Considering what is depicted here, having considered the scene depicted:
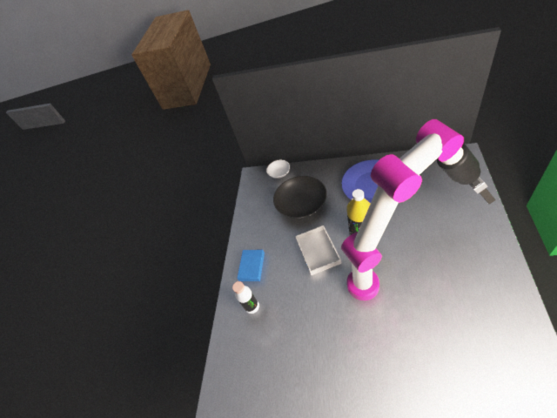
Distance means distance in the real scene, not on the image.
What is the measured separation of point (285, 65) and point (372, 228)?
2.207ft

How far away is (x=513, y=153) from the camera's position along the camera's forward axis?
1936 mm

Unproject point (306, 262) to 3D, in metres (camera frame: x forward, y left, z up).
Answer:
(1.066, -0.087, -0.165)

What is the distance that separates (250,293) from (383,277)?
1.277 feet

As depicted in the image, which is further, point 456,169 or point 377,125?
point 377,125

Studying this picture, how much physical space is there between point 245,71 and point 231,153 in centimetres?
130.6

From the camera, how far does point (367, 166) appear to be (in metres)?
1.266

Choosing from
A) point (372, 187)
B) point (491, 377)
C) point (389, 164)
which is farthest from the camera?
point (372, 187)

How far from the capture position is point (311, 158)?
1.471 metres

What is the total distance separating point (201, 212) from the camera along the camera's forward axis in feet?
7.148

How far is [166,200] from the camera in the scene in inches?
91.22

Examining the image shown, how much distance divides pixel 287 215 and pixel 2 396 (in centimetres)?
174.6

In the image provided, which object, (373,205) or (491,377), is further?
(491,377)

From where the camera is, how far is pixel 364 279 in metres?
0.915

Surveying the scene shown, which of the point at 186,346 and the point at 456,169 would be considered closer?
the point at 456,169

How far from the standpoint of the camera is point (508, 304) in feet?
2.917

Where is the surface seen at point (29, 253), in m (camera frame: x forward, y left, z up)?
(2.291, 1.656, -0.298)

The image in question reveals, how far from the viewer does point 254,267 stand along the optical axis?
1095 mm

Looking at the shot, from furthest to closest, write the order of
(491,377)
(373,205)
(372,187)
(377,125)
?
(377,125) > (372,187) > (491,377) > (373,205)

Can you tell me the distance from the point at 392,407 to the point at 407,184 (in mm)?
531

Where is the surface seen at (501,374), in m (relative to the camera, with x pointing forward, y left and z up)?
(0.800, -0.518, -0.384)

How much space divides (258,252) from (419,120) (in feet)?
2.514

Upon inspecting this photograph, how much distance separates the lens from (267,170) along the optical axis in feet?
4.432
